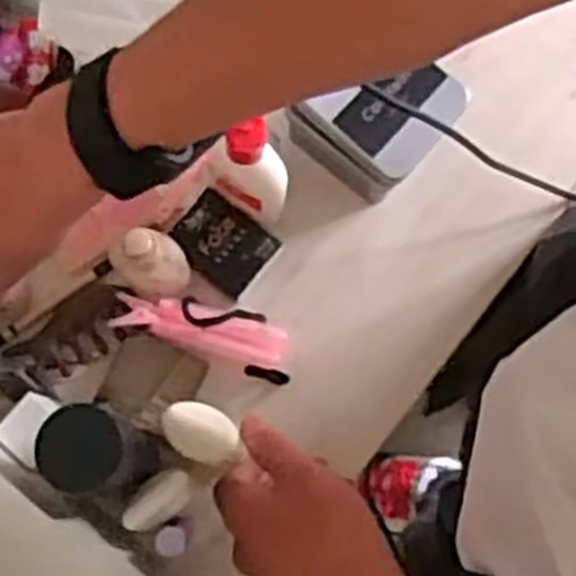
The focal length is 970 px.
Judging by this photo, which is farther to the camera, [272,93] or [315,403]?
[315,403]

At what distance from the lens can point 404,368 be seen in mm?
632

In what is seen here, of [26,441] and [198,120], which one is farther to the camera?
[26,441]

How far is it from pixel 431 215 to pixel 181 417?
25.3cm

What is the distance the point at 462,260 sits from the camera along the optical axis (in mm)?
652

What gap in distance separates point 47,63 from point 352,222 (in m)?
0.235

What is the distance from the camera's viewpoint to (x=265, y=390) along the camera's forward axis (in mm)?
627

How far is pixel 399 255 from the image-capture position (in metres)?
0.654

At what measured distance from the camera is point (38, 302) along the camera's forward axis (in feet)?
2.046

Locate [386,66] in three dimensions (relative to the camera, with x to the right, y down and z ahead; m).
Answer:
(0.037, -0.084, 0.364)

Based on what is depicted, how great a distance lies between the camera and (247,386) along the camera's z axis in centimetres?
63.1

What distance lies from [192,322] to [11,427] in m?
0.136

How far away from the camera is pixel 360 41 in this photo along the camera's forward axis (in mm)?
356

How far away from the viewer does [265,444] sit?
20.94 inches

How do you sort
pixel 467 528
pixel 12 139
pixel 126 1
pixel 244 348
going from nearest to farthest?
1. pixel 12 139
2. pixel 467 528
3. pixel 126 1
4. pixel 244 348

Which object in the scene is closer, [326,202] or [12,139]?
[12,139]

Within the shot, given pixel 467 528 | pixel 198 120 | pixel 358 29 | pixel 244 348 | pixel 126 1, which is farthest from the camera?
pixel 244 348

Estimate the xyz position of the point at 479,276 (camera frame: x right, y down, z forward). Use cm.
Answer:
(12.7, -0.8, 64.7)

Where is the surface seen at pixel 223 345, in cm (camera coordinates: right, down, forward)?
(-4.0, 3.6, 61.0)

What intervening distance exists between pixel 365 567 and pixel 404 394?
0.594ft

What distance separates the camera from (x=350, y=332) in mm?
637

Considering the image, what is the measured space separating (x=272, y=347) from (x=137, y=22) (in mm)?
214
